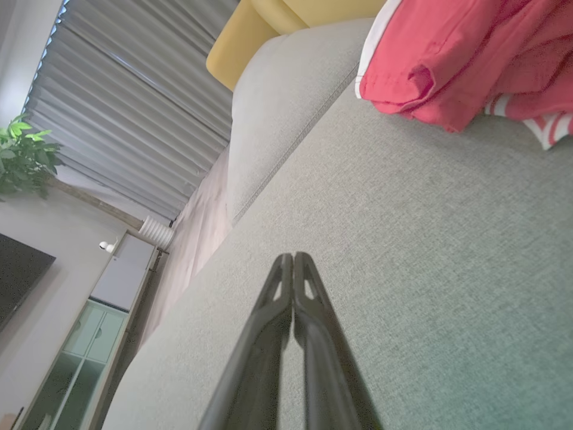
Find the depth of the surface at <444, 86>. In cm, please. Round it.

Its depth is about 14 centimetres.

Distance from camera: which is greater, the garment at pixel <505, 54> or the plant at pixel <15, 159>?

Looks like the plant.

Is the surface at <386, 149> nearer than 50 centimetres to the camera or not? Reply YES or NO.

YES

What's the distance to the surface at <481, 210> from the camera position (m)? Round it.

Somewhere near 0.15 metres.

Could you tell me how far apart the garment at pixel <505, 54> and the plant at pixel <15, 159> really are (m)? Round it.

Somewhere around 3.79 metres.

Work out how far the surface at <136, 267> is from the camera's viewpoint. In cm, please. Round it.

It's about 279 centimetres away.

